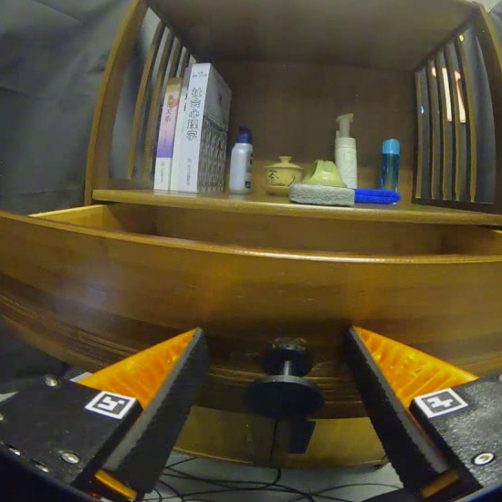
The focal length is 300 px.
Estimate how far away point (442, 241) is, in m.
0.414
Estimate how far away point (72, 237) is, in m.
0.145
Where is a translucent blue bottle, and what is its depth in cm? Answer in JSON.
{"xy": [391, 148], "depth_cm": 54.3}
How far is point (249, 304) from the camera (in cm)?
14.1
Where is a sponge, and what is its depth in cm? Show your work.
Pixel: (309, 193)
Edge pixels: (288, 191), (355, 198)
Apparent size = √((355 - 288)² + (198 - 191)²) = 67 px
Real size ≈ 7.6 cm
Distance from the camera = focal length × real size / apparent size = 300 × 7.6 / 67 = 34.0 cm
